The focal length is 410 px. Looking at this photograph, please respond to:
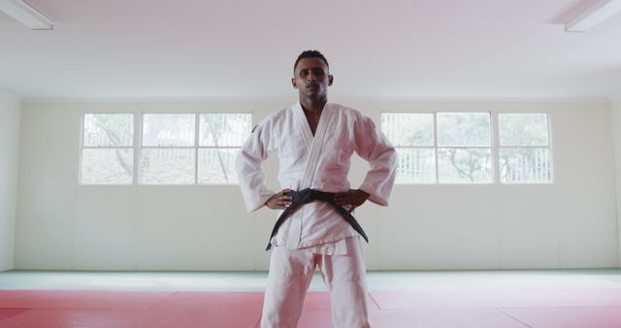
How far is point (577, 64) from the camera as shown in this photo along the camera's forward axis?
17.5 ft

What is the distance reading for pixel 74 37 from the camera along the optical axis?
14.4ft

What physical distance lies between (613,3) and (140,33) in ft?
14.5

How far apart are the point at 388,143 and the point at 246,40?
3201mm

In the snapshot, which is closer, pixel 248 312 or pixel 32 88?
pixel 248 312

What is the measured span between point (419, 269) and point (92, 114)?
238 inches

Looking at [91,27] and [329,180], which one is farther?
[91,27]

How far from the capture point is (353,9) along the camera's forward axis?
3787mm

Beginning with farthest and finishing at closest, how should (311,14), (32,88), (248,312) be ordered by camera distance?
(32,88), (311,14), (248,312)

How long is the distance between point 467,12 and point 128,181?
18.7 ft

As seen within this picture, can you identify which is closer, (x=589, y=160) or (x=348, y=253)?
(x=348, y=253)

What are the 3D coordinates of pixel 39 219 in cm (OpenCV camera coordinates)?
(-447, 92, 684)

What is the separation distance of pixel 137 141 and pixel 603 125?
25.9 ft

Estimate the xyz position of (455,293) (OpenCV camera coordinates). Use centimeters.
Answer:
(145, 130, 415)

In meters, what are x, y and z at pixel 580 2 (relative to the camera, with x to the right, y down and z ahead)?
(2.39, -1.43, 3.68)

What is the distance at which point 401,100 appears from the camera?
6.98 metres

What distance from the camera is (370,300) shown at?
3887 millimetres

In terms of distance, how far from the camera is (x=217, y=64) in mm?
5289

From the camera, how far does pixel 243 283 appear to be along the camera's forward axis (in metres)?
5.61

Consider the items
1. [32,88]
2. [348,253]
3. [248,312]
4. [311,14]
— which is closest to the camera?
[348,253]

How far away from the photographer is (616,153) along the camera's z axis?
6.96m

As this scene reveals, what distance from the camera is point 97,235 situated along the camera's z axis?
6.77 metres

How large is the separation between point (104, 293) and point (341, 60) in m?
3.65
